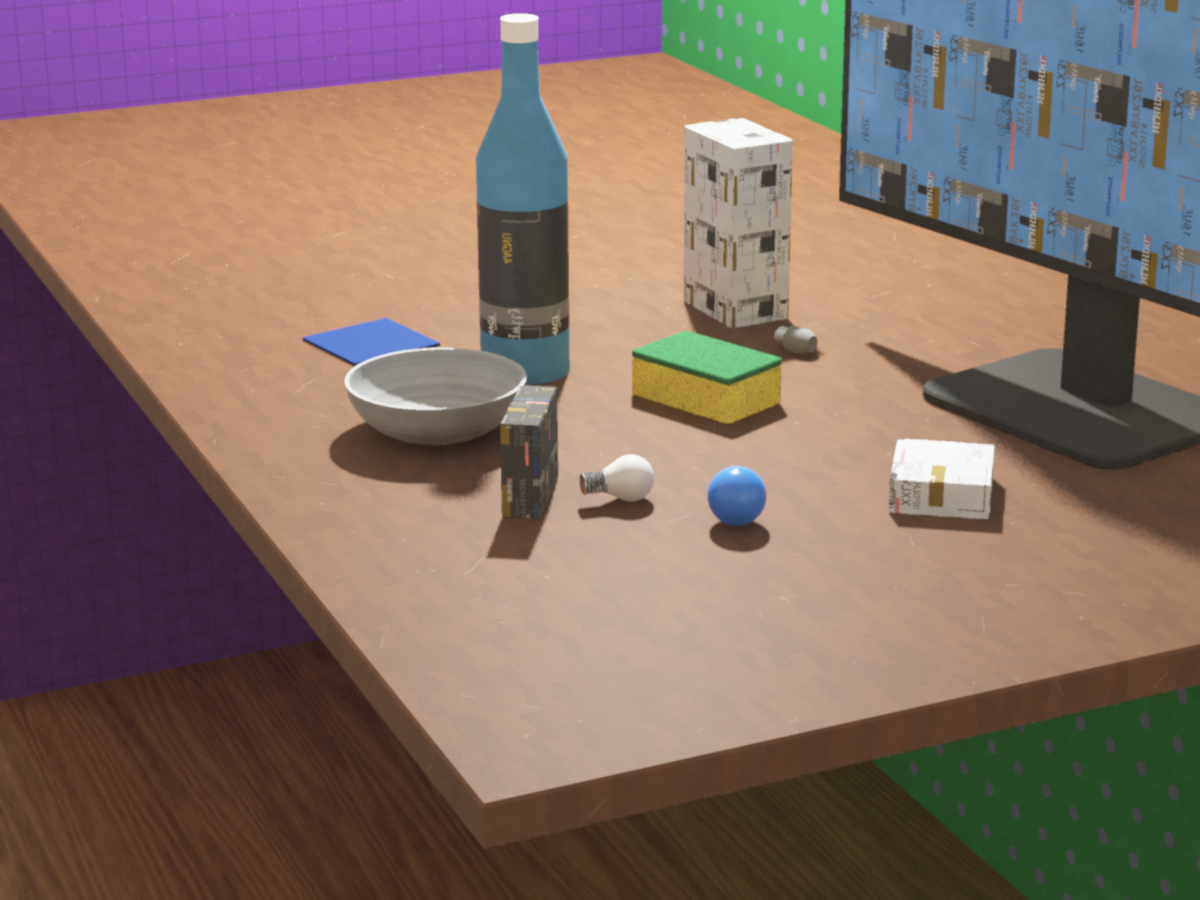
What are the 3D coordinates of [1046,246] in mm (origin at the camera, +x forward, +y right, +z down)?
(1986, 359, -164)

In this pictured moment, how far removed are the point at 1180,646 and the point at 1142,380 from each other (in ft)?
1.585

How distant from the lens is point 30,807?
9.601ft

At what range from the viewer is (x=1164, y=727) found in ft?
7.981

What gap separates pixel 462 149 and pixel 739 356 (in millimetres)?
868

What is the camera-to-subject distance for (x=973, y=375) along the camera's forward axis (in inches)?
80.88

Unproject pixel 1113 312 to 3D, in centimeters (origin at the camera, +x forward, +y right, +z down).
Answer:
(195.7, 40.7, -10.9)

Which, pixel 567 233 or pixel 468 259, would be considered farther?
pixel 468 259

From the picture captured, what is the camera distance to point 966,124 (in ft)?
6.654

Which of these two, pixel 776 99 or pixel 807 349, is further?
pixel 776 99

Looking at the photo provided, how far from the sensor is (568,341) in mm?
2087

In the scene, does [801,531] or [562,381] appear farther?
[562,381]

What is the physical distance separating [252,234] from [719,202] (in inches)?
21.55

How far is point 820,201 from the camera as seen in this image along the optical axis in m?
2.586

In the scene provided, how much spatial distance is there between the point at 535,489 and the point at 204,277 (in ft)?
2.220

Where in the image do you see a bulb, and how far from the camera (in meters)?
[620, 479], 1.813 meters

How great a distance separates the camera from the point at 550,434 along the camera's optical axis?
1.829 meters

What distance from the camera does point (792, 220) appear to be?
252.0 cm
